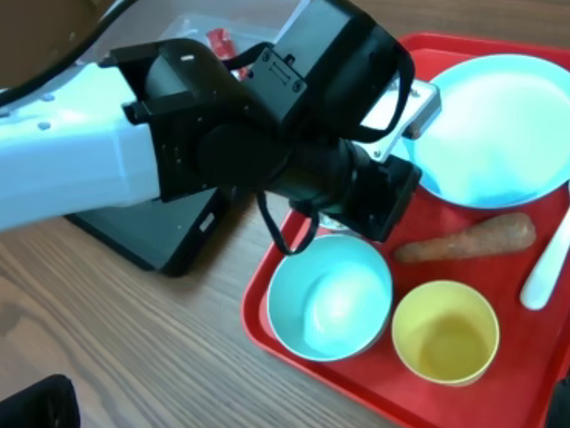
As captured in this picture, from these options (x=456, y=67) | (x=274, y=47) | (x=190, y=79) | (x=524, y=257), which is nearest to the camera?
(x=190, y=79)

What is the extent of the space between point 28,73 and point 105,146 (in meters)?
0.777

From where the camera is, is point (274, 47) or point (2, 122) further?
point (274, 47)

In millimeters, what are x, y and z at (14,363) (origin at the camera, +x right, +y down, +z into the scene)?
(-331, 184, 629)

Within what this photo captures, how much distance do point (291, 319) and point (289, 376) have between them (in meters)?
0.055

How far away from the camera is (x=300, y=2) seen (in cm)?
59.1

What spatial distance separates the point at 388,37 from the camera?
0.292m

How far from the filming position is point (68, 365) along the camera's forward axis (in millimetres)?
595

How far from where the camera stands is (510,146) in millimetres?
491

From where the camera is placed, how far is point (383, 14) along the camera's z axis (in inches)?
25.64

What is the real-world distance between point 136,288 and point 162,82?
0.398m

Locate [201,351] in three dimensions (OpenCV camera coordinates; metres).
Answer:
(-0.087, 0.145, 0.533)

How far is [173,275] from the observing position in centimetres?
57.9

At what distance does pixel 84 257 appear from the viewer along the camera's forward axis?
0.665m

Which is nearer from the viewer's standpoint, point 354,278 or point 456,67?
point 354,278

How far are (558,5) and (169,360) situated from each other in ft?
1.926

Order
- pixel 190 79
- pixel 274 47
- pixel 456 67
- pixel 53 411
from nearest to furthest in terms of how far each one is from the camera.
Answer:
pixel 53 411 < pixel 190 79 < pixel 274 47 < pixel 456 67

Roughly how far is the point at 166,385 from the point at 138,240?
0.625 ft

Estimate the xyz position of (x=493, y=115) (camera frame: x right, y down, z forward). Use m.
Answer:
(0.219, -0.104, 0.514)

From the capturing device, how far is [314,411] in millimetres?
457

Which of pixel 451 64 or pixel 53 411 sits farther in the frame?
pixel 451 64

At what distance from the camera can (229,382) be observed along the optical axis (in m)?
0.504

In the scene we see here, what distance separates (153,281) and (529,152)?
17.19 inches
